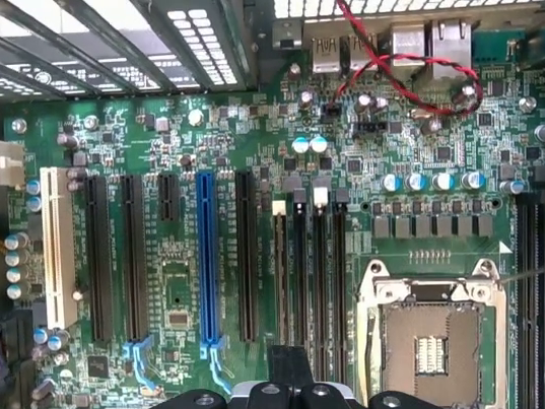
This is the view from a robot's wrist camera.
1. Work out how far the point at 290,250 is from the camera's viewpoint. (Unit: inches)
about 8.4in
2. Please report the distance between the lens and the motherboard at 185,294. (Unit: inches)
about 8.6in
3. Between the empty processor socket at 434,341 and the motherboard at 185,294, how far is it in inches?
about 5.4in
4. Guess how far the point at 353,369 is from the lens. (Unit: inches)
about 8.5in
5. In this image, is the point at 37,295 over 20in away from the camera? Answer yes or no.
no
